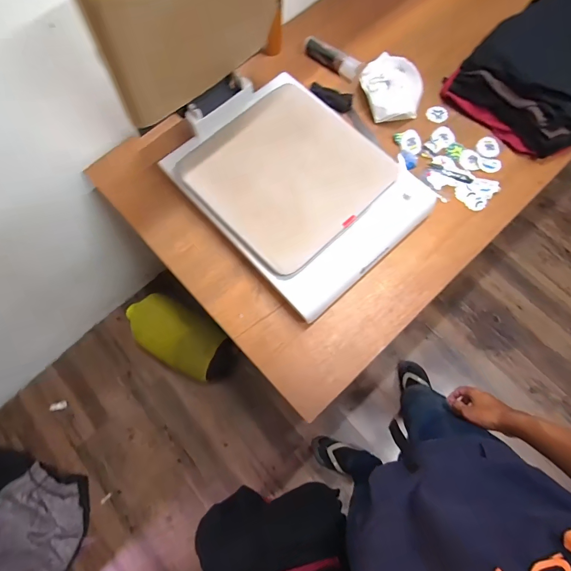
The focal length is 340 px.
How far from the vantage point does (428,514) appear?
38.6 cm

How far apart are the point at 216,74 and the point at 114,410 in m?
1.394

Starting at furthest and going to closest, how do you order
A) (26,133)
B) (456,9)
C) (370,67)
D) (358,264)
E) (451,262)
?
(26,133), (456,9), (370,67), (451,262), (358,264)

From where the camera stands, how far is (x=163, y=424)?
1.479 m

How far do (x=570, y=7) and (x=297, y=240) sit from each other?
96.6 cm

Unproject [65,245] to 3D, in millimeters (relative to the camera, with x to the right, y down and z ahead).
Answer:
(-1124, -206, 1758)

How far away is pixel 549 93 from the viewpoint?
0.795 metres

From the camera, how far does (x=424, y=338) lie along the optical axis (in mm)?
1539

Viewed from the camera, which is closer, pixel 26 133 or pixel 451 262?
pixel 451 262

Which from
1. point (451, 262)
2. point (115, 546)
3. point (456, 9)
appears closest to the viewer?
point (451, 262)

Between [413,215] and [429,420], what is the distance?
1.488ft

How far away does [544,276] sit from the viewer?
1.612m

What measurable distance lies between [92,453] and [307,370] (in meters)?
1.220

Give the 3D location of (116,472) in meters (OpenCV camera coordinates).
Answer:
(-0.700, 0.777, 1.428)

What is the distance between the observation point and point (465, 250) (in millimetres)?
873

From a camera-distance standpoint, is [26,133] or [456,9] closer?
[456,9]

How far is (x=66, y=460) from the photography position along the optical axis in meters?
1.427

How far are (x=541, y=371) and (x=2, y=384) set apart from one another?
2376 mm

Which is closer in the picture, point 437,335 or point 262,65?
point 262,65

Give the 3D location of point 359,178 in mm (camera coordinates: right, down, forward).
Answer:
(162, -236, 758)

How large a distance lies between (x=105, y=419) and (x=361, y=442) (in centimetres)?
111.2

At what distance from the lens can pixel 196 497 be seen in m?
1.401

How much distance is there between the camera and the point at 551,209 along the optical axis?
5.454 ft
